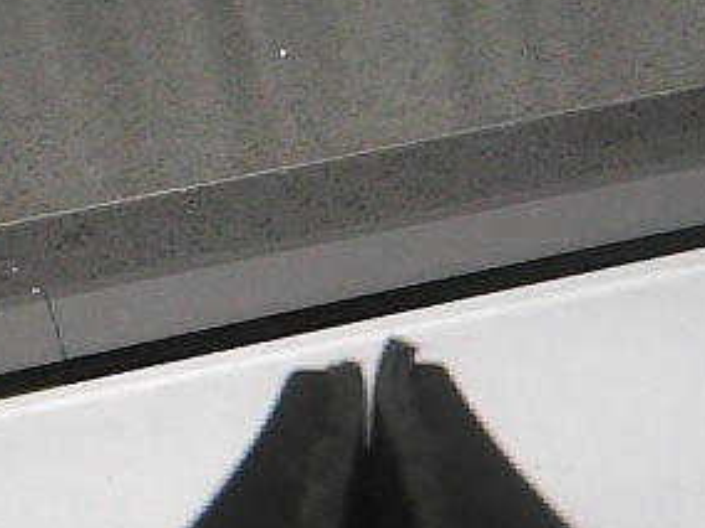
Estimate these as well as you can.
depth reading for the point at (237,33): 0.756 meters
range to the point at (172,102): 0.670 meters
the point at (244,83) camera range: 0.679 meters
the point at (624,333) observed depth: 0.585 meters
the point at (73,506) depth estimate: 0.543 meters
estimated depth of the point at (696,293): 0.603 meters
